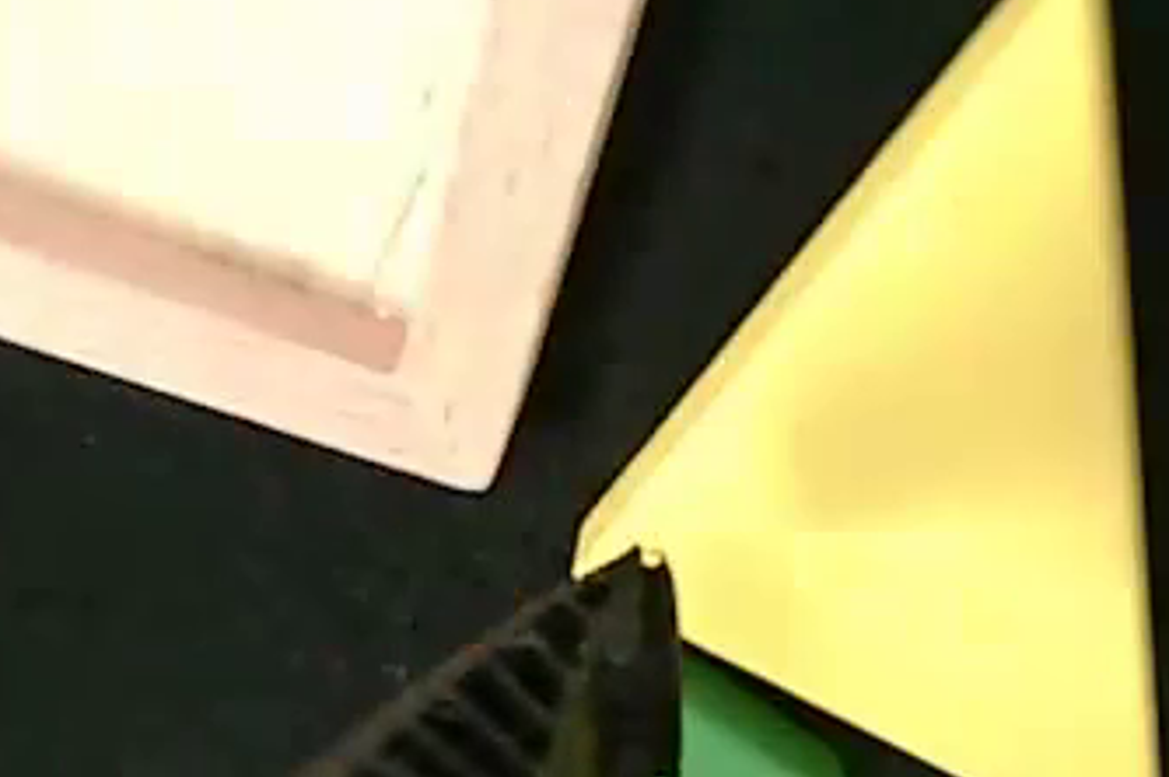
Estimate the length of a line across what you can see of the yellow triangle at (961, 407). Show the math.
Actual size ~ 4.2 cm
Edges: (662, 425), (1137, 397)
Size in the image = sqrt((1137 - 662)**2 + (425 - 397)**2) = 476 px
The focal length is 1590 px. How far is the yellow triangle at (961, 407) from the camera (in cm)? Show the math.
Distance = focal length * actual size / size in the image = 1590 * 4.2 / 476 = 14.0 cm
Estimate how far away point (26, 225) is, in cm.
13.4
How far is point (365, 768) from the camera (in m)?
0.10
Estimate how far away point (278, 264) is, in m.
0.14
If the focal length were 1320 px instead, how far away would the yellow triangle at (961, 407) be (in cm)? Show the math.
Distance = focal length * actual size / size in the image = 1320 * 4.2 / 476 = 11.6 cm
